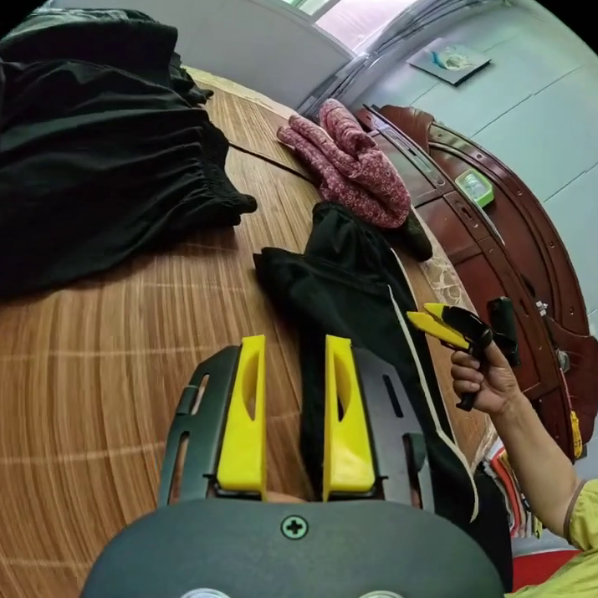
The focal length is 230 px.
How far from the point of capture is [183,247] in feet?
1.048

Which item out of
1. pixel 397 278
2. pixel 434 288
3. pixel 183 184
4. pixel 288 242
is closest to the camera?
pixel 183 184

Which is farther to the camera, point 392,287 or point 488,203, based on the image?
point 488,203

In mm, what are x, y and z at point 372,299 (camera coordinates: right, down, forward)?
(151, -3, 475)

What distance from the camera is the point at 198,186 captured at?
33.8cm

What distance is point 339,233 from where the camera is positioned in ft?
1.596

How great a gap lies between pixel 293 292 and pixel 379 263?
321 mm

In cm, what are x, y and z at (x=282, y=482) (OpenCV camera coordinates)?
(-1.9, 20.2, 20.9)

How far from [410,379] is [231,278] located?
39.0cm

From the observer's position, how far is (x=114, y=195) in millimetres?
246

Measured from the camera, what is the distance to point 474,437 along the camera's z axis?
1.947 feet

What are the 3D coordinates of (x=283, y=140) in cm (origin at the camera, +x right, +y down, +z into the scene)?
(-5.5, -61.9, 82.1)

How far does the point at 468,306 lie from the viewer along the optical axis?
3.500ft

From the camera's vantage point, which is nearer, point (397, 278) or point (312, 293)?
point (312, 293)

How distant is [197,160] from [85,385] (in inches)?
15.32

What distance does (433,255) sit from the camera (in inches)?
47.62

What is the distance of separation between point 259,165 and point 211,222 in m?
0.371

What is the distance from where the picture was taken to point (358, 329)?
39.9 cm

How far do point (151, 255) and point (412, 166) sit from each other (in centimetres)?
192.1

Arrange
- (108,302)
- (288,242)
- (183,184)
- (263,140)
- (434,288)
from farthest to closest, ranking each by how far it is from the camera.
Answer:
(434,288) > (263,140) > (288,242) > (183,184) > (108,302)

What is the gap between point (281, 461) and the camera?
0.225 metres

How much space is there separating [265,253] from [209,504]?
12.85 inches

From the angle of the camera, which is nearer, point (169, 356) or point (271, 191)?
point (169, 356)
